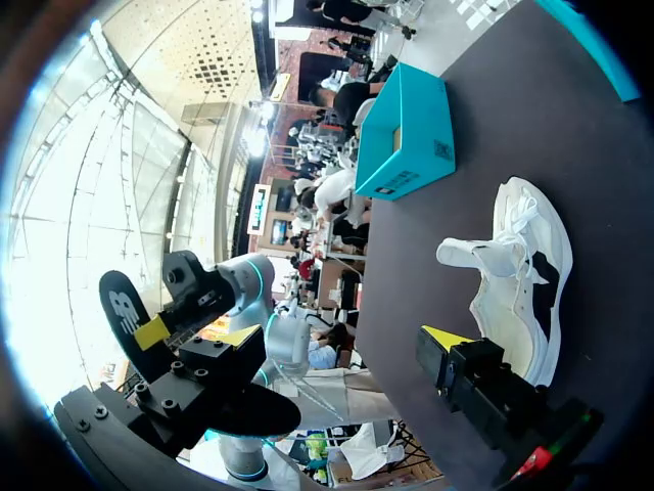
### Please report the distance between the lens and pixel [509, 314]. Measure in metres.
0.179 metres

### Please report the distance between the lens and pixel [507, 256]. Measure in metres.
0.154 metres

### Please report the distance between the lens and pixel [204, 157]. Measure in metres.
5.019 metres

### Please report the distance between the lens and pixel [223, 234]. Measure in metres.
6.026 metres

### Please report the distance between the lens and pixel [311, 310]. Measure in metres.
3.232 metres

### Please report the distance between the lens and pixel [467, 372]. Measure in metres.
0.062 metres

